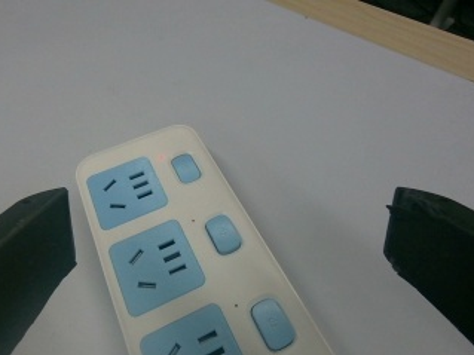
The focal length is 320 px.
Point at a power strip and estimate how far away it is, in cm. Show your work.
Location: (183, 245)
Endpoints: (109, 292), (259, 237)
Span in the image = sqrt((259 - 109)^2 + (292 - 237)^2) = 160 px
Physical span ≈ 6.8 cm
Depth = focal length * physical span / span in the image = 320 * 6.8 / 160 = 13.6 cm
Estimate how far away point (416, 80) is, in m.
0.241
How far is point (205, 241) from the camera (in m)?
0.145
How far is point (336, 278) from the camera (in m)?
0.162
